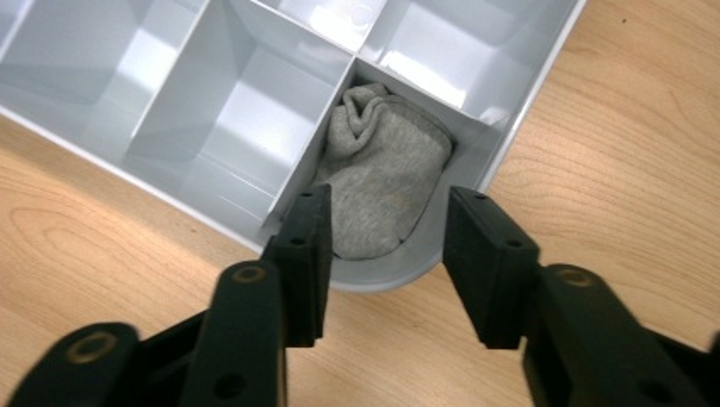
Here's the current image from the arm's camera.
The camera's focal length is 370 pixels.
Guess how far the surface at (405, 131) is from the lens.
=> Approximately 16.7cm
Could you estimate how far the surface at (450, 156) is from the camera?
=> Approximately 17.9cm
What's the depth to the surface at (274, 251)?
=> Approximately 7.2cm
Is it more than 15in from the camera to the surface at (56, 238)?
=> No
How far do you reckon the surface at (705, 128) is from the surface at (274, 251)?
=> Approximately 24.3cm
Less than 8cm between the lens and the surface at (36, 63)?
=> No
